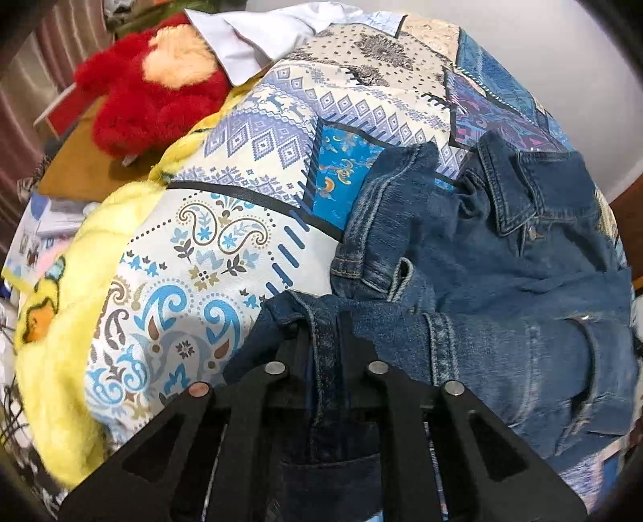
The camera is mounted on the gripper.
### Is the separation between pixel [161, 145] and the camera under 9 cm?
no

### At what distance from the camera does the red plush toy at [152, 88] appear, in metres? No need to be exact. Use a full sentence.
The red plush toy at [152, 88] has a depth from the camera of 0.18 m.

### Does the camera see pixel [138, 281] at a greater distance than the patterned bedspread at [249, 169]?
no

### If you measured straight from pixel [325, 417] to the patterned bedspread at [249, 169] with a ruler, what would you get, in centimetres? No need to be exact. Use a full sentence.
Going straight from pixel [325, 417] to the patterned bedspread at [249, 169] covers 13 cm.

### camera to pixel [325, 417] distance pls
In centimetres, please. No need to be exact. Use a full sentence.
Pixel [325, 417] has a depth from the camera of 8 cm.

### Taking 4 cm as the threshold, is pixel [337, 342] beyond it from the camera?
yes

